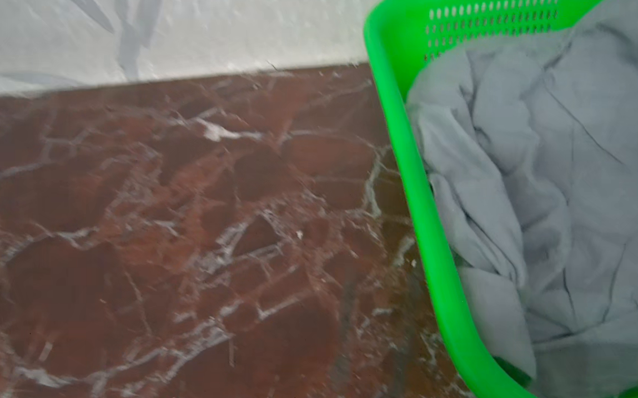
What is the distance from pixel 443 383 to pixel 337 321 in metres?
0.087

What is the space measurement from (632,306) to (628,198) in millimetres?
102

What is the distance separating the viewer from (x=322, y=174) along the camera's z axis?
375 millimetres

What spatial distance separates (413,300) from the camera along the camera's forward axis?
280mm

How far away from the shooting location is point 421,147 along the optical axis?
26.1cm

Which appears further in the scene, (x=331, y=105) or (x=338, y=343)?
(x=331, y=105)

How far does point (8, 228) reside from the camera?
0.382 meters

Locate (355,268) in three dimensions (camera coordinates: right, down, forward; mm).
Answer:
(31, 55, 305)

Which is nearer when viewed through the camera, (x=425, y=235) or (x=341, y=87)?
(x=425, y=235)

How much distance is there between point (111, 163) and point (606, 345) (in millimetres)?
462

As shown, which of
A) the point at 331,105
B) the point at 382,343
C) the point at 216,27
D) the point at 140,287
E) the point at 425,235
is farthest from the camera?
the point at 216,27

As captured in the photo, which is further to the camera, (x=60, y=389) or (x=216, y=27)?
(x=216, y=27)

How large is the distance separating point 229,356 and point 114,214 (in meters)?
0.186

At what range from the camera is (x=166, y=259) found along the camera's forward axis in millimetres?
335

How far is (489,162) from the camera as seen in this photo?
0.235 m

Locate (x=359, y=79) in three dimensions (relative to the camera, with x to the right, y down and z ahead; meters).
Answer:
(0.051, -0.130, 0.463)

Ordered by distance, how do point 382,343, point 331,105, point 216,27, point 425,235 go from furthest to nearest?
point 216,27 > point 331,105 > point 382,343 > point 425,235

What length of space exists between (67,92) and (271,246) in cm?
35.6

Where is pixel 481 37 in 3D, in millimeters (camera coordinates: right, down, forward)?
(165, -149, 381)

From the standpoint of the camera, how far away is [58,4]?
1.609 feet

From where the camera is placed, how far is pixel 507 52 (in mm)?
352

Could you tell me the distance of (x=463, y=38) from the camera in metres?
0.382

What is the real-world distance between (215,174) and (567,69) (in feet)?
1.110
